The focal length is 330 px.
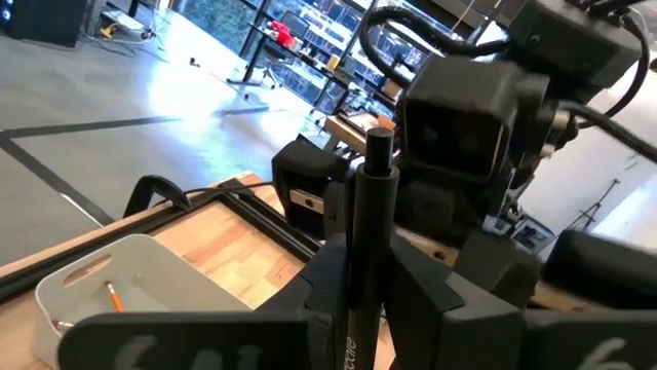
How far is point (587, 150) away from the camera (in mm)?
4212

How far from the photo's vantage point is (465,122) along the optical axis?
5.39 inches

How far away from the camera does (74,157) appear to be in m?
1.78

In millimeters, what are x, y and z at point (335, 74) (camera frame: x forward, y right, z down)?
(4083, 39, -1398)

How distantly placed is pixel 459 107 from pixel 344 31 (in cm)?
440.6

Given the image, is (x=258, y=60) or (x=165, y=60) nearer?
(x=165, y=60)

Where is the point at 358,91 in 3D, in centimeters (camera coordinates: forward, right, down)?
(399.2, 32.1, -115.6)

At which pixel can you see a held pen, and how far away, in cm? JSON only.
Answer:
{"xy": [375, 195], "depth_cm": 7.7}

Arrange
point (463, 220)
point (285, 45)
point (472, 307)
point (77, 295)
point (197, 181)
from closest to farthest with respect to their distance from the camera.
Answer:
point (472, 307)
point (463, 220)
point (77, 295)
point (197, 181)
point (285, 45)

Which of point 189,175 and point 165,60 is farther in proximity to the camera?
point 165,60

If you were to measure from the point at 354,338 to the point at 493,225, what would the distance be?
102mm

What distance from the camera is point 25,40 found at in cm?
252.8

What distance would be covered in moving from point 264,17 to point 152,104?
2.28 m

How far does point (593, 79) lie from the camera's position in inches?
6.47

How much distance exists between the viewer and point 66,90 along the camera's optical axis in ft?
7.43

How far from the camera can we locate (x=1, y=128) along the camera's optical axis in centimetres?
168.6

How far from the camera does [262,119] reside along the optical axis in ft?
12.82

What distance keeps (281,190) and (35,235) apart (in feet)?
5.30
